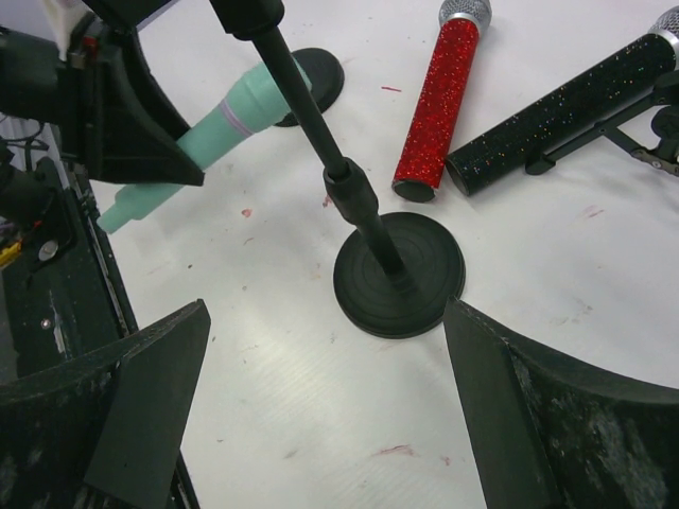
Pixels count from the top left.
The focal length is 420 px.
Say which is more distant from the camera: the spot at pixel (x=521, y=358) or the spot at pixel (x=22, y=298). -> The spot at pixel (x=22, y=298)
How much distance lies between the spot at pixel (x=22, y=298) and the spot at pixel (x=161, y=157), point to point? Measure in cm. -> 32.7 cm
camera distance: the spot at pixel (x=176, y=132) less than the spot at pixel (x=361, y=144)? -> Yes
